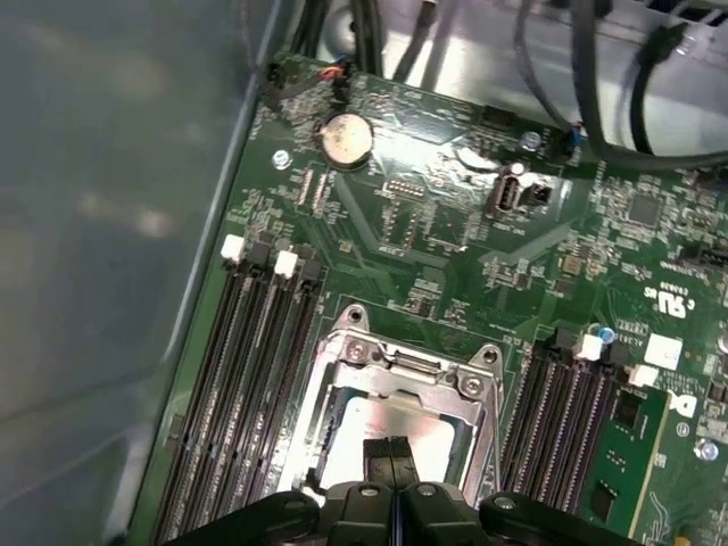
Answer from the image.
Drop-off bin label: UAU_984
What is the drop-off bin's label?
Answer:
The drop-off bin's label is UAU_984.
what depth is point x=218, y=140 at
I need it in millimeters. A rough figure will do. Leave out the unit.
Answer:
164
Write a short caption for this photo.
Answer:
A black gripper reaches over a green circuit board inside a metal case.
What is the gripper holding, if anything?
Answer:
The gripper doesn't appear to be holding anything; its closed fingers are over the processor socket.
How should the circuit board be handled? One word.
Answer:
Carefully
